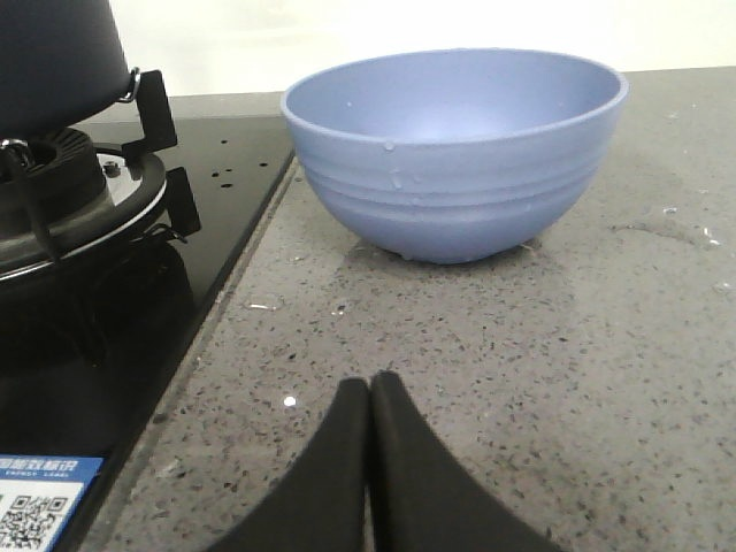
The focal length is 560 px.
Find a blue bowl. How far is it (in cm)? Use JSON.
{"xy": [455, 148], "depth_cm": 18.8}
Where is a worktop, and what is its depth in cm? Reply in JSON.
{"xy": [575, 380], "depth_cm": 19.2}
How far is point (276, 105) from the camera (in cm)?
51.0
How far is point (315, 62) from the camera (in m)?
0.549
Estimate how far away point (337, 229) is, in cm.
29.9
